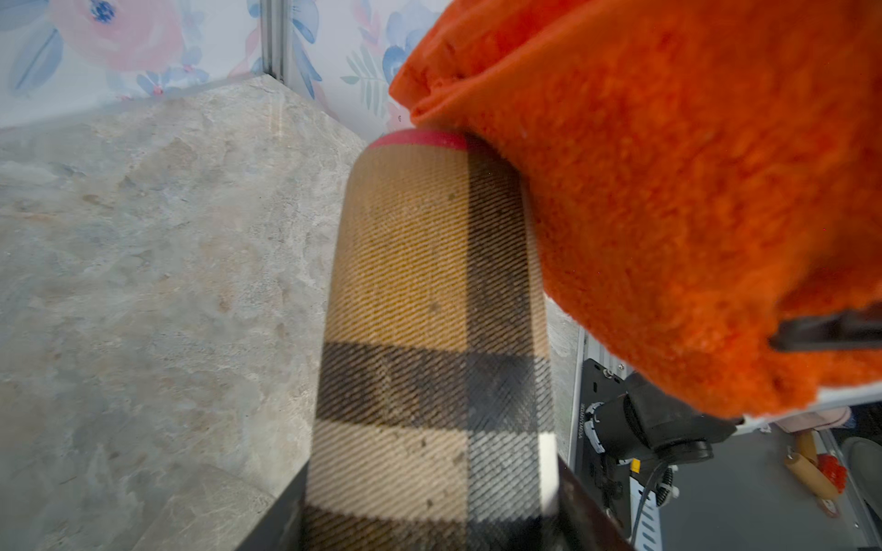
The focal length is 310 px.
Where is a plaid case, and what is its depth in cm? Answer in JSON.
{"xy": [433, 463], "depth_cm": 6.2}
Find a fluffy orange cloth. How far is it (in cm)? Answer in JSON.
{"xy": [684, 121], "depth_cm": 5.7}
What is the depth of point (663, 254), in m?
0.067
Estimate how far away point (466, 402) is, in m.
0.065
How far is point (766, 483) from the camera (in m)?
0.474
